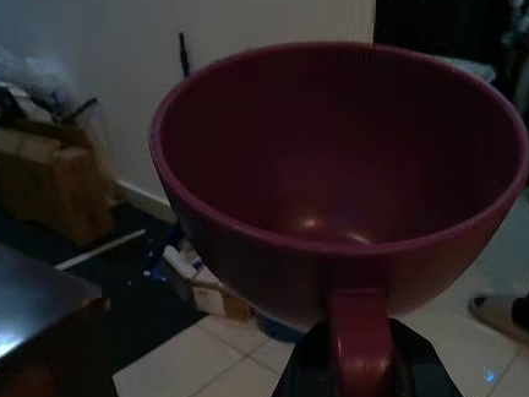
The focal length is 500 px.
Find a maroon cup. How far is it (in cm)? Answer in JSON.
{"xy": [339, 179], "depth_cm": 17.4}
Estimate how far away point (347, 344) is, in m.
0.09
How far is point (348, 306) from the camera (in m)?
0.10
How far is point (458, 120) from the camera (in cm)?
13.9
